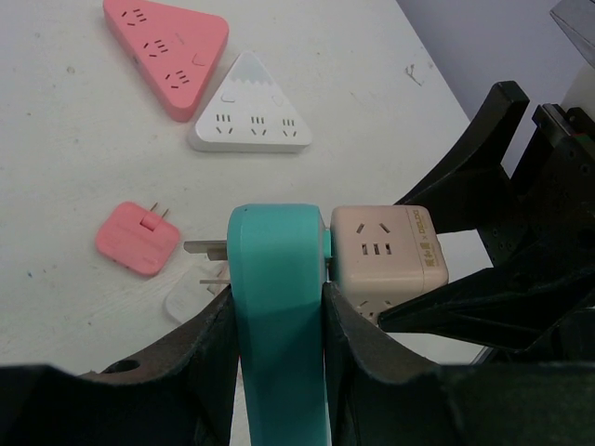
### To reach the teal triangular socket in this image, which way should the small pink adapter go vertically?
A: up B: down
B: down

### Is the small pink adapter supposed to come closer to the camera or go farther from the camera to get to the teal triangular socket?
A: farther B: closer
B: closer

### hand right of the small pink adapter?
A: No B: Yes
B: Yes

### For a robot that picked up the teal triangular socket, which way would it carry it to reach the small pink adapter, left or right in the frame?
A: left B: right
A: left

